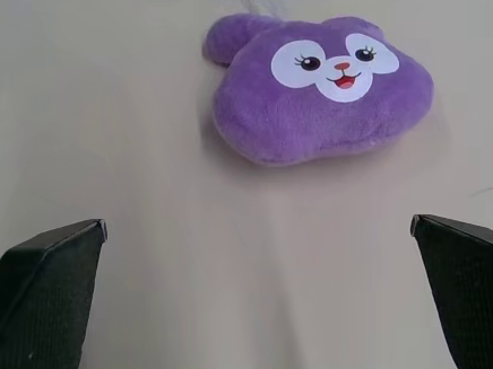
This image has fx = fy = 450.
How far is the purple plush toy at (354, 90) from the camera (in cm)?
20.7
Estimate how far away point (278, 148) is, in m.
0.19
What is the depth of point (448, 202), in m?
0.22
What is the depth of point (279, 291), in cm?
19.1
